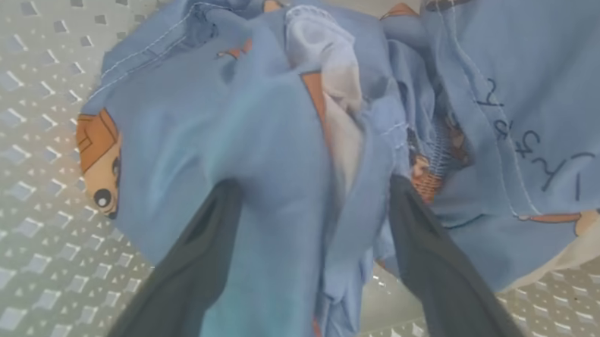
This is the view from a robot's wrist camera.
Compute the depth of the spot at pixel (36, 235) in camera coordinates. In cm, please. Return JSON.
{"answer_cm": 14.7}
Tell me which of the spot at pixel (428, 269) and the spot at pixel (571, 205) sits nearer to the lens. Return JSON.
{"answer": "spot at pixel (428, 269)"}
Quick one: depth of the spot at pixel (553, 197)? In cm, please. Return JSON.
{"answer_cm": 11.9}
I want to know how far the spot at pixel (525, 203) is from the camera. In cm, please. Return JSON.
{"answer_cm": 12.6}
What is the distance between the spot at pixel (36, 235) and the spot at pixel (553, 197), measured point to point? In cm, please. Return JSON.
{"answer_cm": 18.6}
